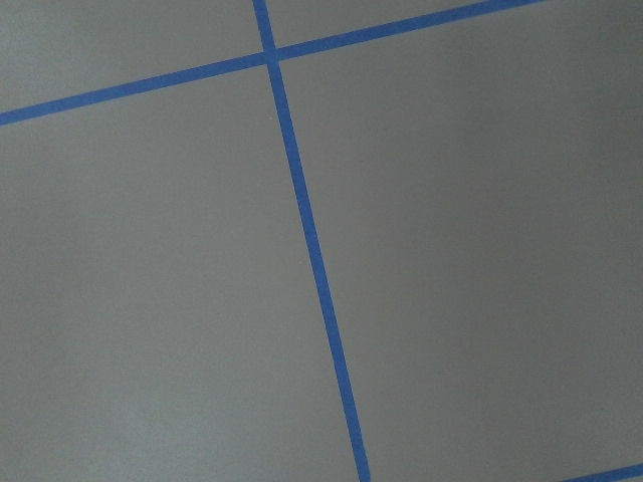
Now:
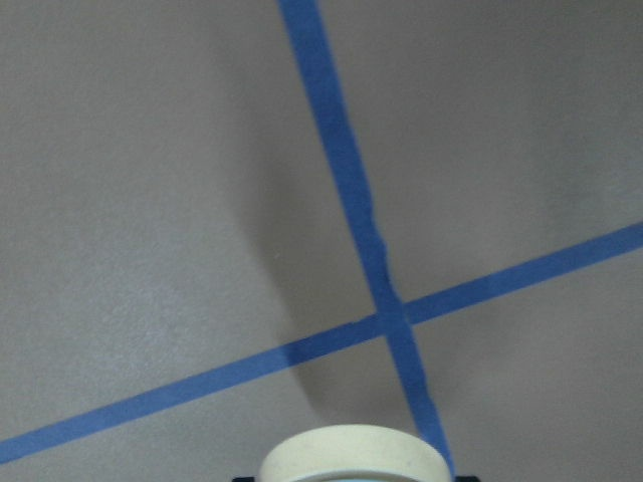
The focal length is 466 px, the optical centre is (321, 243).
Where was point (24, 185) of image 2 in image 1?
[252, 422]
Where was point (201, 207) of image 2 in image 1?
[322, 444]
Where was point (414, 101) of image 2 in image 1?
[418, 415]
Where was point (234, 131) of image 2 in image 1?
[343, 414]
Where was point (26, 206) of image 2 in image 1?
[249, 431]
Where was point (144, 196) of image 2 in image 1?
[299, 435]
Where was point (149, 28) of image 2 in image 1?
[318, 371]
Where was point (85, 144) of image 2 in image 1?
[281, 410]
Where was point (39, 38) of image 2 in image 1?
[276, 369]
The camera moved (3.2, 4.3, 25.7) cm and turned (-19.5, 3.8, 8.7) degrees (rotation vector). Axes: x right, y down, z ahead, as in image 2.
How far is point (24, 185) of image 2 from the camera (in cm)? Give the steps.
Match in image 1: (252, 422)
Lens distortion: small
With the camera's turn undone = (252, 422) rotated by (19.5, -3.8, -8.7) degrees = (241, 267)
Shift in x = 241 - 24 = 217 px
Pixels from centre = 241 - 321 = -80 px
Depth = (focal length · move right - pixels from centre · move ahead) / shift = (466 · 3.2 - (-80) · 25.7) / 217 = (1491.2 - (-2056)) / 217 = 3547.2 / 217 = 16.3 cm
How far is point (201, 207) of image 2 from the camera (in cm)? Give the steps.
Match in image 1: (322, 444)
Lens distortion: small
With the camera's turn undone = (322, 444) rotated by (19.5, -3.8, -8.7) degrees = (309, 275)
Shift in x = 309 - 201 = 108 px
Pixels from centre = 309 - 321 = -12 px
Depth = (focal length · move right - pixels from centre · move ahead) / shift = (466 · 3.2 - (-12) · 25.7) / 108 = (1491.2 - (-308.4)) / 108 = 1799.6 / 108 = 16.7 cm
